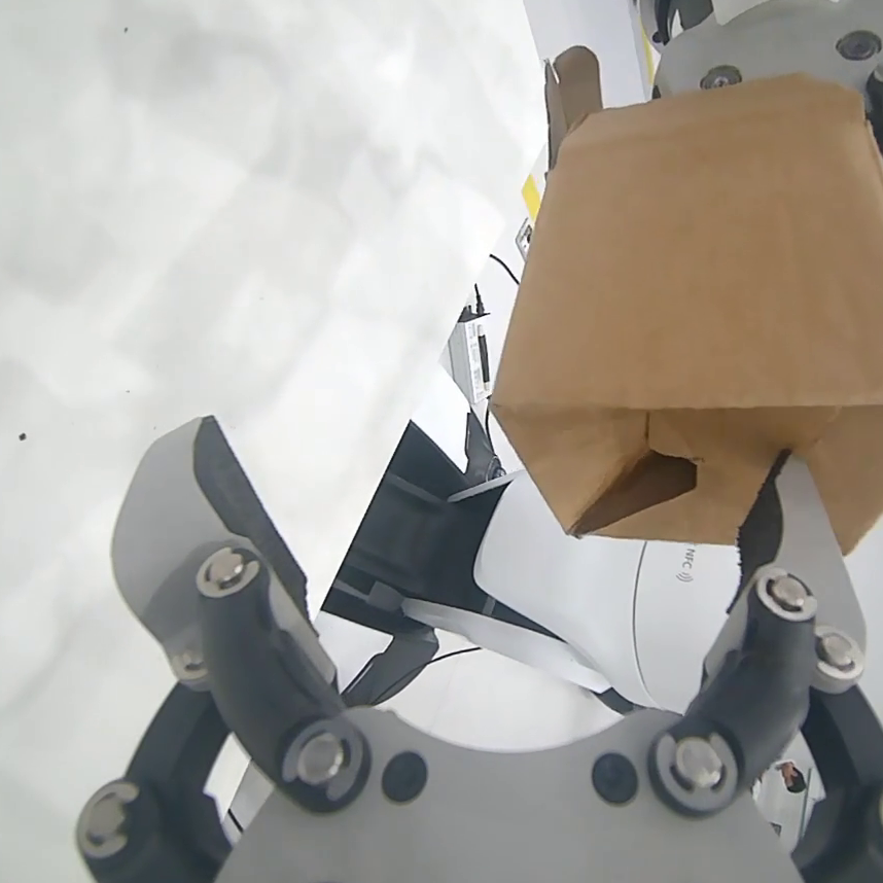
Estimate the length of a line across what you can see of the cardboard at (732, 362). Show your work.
True span ≈ 12.7 cm
Edges: (711, 543), (767, 80)
Span in the image = √((767 − 711)² + (543 − 80)²) = 466 px
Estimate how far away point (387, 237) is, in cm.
38.2
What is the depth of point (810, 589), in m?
0.09
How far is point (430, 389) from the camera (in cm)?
86.1
